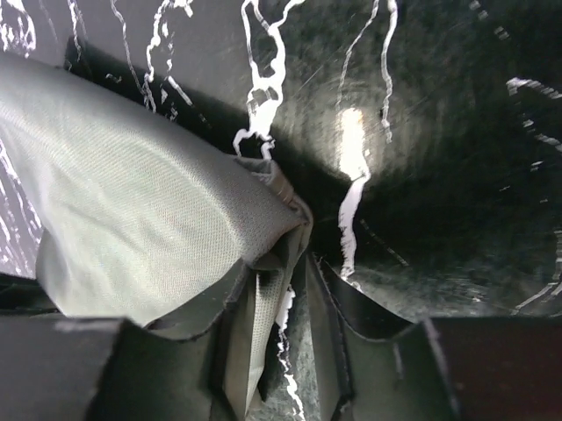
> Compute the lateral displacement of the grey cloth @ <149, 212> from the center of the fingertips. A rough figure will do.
63 millimetres left.
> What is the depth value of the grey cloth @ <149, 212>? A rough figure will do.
Approx. 166 millimetres.
